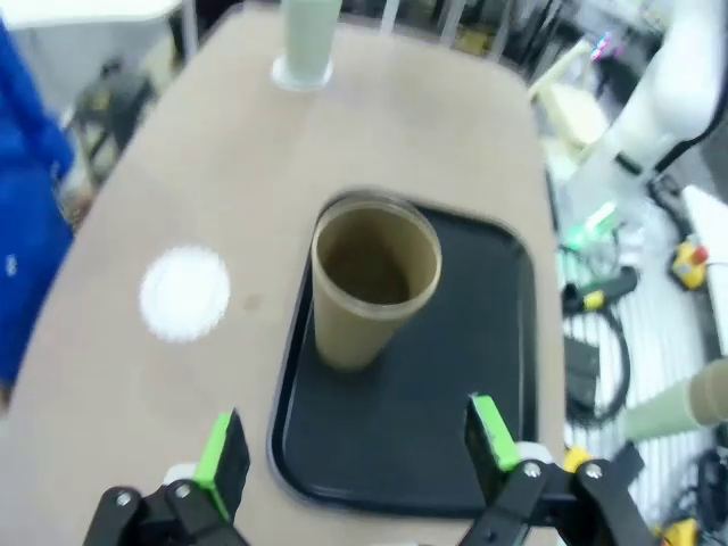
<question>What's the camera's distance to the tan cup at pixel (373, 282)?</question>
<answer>The depth is 0.366 m.</answer>
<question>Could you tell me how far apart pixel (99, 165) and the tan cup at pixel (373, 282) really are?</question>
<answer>It's about 1.553 m.</answer>
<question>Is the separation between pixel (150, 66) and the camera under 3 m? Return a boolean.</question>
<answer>true</answer>
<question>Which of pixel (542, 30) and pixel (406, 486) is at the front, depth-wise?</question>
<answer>It's pixel (406, 486).</answer>
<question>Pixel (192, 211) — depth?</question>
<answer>It's about 0.450 m away.</answer>
